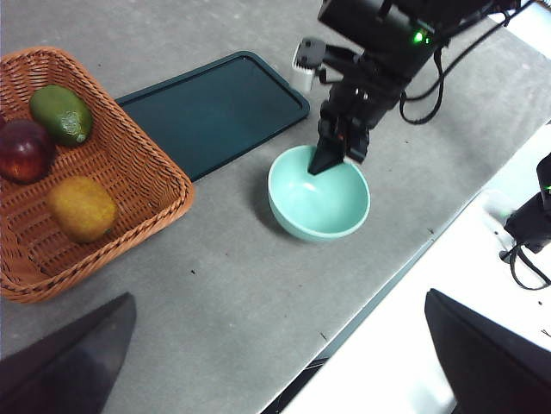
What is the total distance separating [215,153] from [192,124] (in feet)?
0.193

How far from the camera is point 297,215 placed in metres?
0.496

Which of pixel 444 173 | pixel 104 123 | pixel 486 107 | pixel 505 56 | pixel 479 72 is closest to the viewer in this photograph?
pixel 104 123

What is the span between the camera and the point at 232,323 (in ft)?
1.344

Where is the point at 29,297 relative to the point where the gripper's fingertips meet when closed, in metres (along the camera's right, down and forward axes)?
(-0.212, 0.046, 0.205)

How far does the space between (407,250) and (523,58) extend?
24.18 inches

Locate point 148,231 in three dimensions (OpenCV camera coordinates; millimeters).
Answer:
(-130, 23, 380)

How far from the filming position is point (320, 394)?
0.395 metres

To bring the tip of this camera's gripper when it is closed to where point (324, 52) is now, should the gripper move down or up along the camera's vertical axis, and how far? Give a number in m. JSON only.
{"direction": "up", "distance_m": 0.189}

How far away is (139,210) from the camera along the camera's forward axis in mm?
448

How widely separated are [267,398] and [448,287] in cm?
26.1

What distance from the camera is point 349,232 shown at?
439mm

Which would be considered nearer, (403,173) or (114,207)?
(114,207)

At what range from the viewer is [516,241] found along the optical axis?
0.540 meters

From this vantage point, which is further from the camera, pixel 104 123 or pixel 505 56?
pixel 505 56

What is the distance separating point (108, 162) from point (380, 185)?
0.363 m

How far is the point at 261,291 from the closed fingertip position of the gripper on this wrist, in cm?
31.9

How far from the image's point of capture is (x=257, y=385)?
15.09 inches

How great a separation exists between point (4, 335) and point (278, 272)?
271mm

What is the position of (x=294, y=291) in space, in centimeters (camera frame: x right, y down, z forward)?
(1.4, 9.5, 44.3)

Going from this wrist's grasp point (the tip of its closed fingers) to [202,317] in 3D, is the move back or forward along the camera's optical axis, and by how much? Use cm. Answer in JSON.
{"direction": "forward", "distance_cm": 28.3}

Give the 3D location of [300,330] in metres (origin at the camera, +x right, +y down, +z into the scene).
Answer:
(0.019, 0.133, 0.421)

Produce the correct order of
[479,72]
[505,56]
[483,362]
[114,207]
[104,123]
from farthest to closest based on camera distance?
[505,56]
[479,72]
[104,123]
[114,207]
[483,362]

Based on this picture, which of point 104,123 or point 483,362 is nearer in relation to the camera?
point 483,362

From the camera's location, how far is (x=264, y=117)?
576mm

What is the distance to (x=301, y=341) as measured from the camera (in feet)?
1.361
